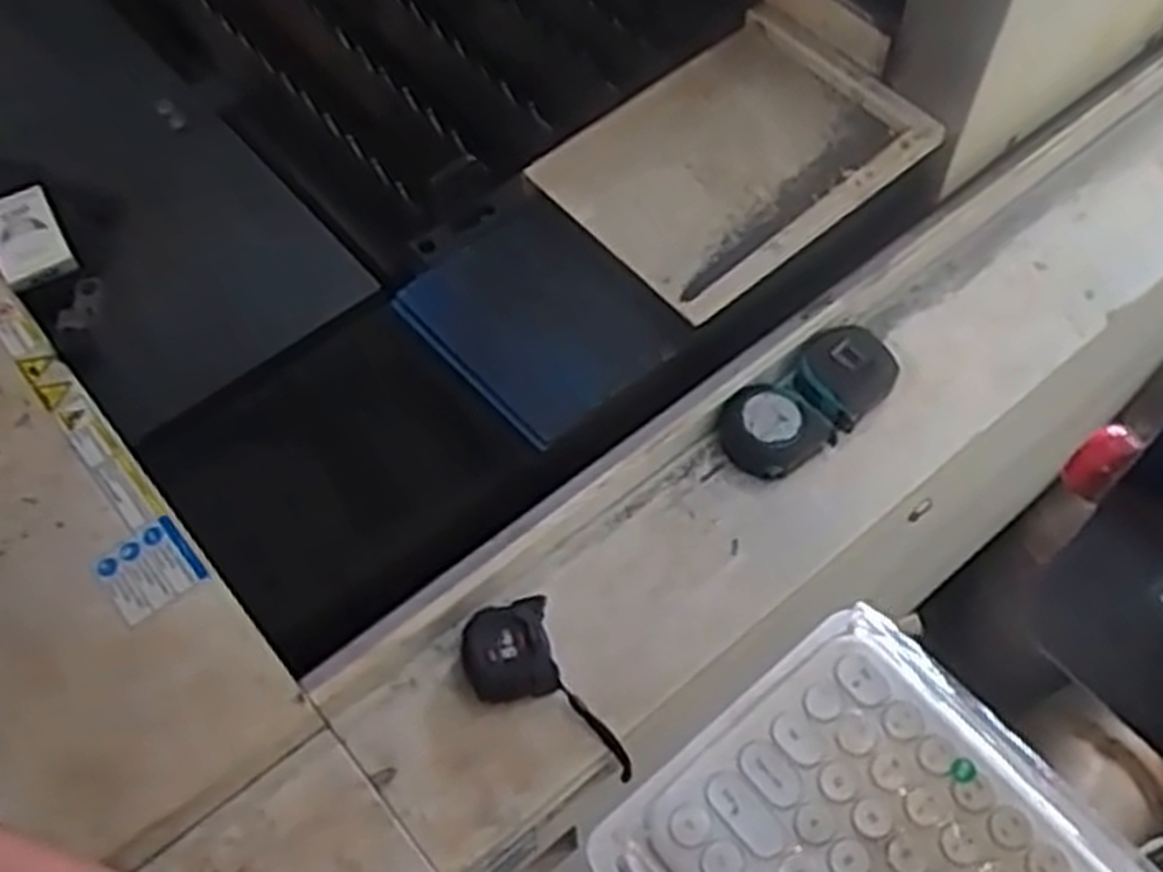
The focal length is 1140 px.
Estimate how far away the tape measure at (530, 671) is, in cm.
81.5
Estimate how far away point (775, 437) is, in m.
0.90
